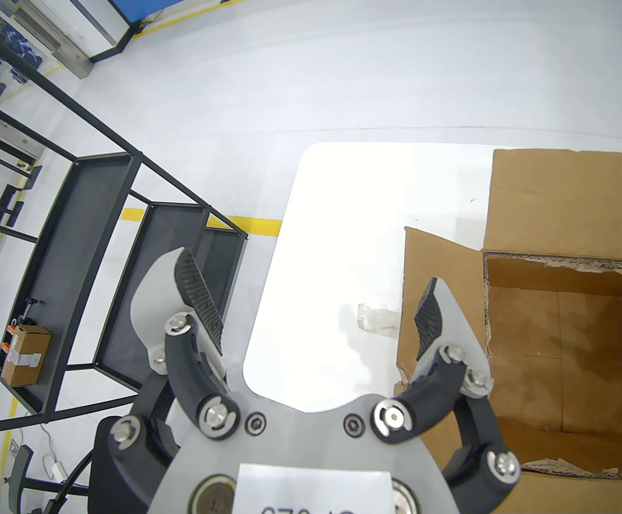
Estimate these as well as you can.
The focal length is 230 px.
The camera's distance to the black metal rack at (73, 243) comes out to 68 centimetres.
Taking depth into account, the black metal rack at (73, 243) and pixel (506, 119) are 187 centimetres apart.
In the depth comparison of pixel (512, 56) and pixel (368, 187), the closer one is pixel (368, 187).
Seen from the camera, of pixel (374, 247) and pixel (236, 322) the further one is pixel (236, 322).
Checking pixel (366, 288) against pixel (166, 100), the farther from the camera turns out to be pixel (166, 100).
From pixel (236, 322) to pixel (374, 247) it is 91 centimetres.
